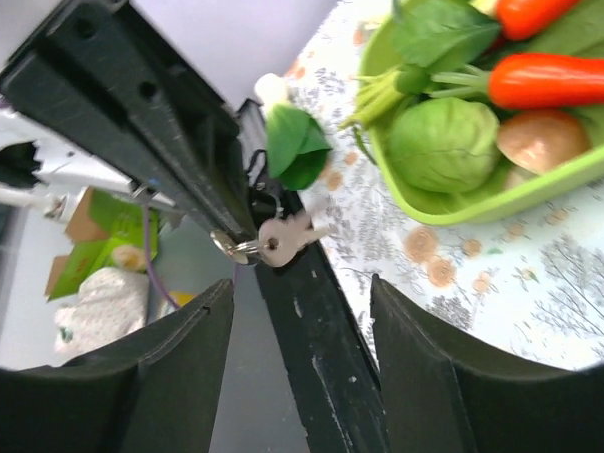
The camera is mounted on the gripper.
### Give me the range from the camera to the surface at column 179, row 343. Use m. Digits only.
0.09

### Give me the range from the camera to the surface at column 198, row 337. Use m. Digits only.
0.10

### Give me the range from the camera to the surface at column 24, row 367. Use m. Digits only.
1.96

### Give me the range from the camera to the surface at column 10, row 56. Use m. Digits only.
0.17

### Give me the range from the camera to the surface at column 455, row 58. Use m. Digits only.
0.35

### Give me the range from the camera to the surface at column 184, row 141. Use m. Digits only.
0.18

